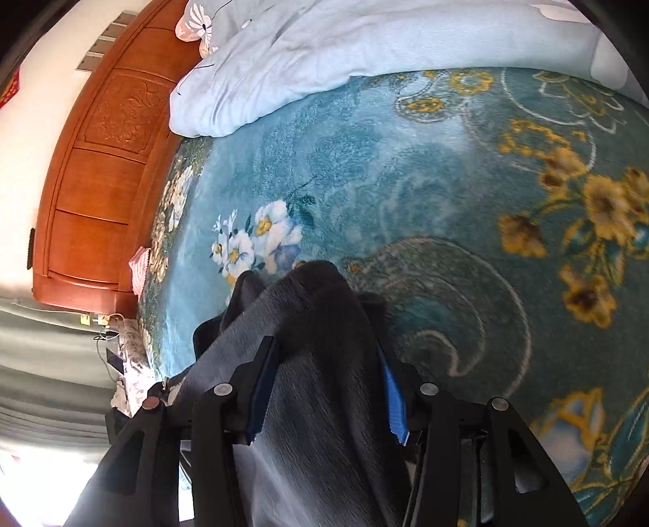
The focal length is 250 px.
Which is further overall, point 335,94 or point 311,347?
point 335,94

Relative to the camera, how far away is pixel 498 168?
0.107 m

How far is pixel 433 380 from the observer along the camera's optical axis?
0.401 feet

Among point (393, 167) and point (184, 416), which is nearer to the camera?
point (184, 416)

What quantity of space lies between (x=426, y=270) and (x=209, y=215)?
1.258 feet

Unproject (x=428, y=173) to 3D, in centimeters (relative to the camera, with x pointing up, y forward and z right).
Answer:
(6.7, 14.0, 6.7)

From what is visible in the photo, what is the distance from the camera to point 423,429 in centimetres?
6.3

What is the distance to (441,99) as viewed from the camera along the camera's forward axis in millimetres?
133

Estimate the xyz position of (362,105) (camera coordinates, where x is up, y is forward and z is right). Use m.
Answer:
(0.158, 0.185, 0.035)

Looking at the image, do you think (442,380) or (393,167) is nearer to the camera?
(442,380)

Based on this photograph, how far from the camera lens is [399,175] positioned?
0.510 feet

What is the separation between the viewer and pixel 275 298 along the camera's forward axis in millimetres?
125

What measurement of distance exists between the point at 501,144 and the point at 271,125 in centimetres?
29.1

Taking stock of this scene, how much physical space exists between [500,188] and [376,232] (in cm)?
8.7

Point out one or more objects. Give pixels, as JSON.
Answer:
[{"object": "orange wooden headboard", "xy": [106, 174]}]

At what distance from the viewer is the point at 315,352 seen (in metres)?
0.110

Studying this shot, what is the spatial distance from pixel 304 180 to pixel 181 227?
1.455ft

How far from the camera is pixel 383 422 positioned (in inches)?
3.68
